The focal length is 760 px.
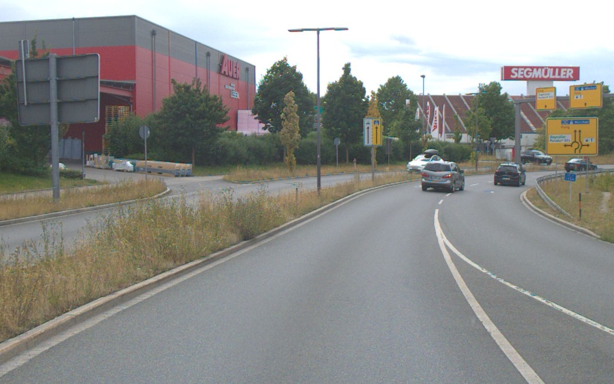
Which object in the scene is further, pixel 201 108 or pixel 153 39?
pixel 153 39

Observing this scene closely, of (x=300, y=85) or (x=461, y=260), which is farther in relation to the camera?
(x=300, y=85)

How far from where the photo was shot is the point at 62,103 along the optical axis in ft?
88.5

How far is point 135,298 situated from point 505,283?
5.79 metres

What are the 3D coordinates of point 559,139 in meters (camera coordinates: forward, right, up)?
(42.58, 14.09, 2.80)

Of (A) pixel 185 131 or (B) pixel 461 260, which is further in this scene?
(A) pixel 185 131

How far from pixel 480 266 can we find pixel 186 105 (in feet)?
138

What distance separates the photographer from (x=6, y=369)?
5970mm

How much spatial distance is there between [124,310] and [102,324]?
0.84 m

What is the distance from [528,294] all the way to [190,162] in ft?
157

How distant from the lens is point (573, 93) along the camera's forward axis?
232 feet

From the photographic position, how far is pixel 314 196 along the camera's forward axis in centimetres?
3206

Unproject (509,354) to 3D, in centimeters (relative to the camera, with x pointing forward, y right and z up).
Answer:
(686, 181, -138)

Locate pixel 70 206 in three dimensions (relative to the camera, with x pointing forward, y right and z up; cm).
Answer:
(2410, -755, -44)

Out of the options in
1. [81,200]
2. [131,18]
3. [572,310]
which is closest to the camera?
[572,310]

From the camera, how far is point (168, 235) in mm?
12545

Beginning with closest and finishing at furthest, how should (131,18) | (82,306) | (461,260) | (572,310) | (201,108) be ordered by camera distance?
(82,306) → (572,310) → (461,260) → (201,108) → (131,18)

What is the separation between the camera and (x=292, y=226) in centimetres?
1998

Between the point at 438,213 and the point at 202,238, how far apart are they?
15862 mm

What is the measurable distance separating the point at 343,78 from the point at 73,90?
2066 inches

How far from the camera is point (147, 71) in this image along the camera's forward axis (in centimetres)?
6335

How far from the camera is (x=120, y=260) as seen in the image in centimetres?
1130

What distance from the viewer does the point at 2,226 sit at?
19.0 metres
